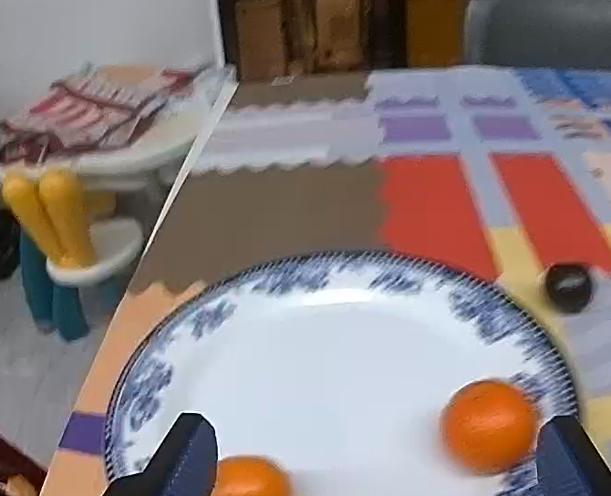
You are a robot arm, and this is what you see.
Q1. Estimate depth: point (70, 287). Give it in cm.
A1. Around 135.7 centimeters

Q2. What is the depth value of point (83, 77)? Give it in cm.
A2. Around 151.2 centimeters

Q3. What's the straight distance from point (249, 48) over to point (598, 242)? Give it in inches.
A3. Around 46.3 inches

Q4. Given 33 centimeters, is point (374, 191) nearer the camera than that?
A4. No

